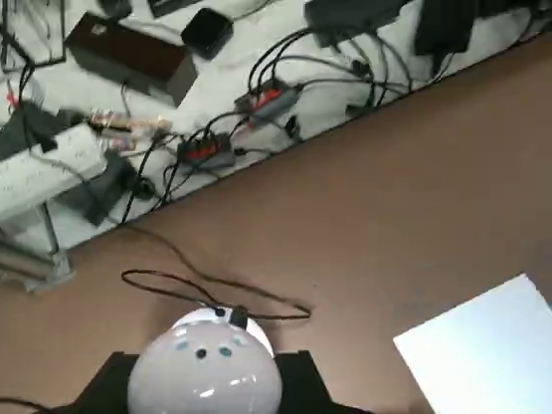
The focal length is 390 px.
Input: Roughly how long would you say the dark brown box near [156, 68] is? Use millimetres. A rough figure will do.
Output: 240 millimeters
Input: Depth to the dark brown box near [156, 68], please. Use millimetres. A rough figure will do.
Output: 648 millimeters
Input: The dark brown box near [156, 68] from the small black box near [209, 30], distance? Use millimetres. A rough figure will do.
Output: 136 millimeters
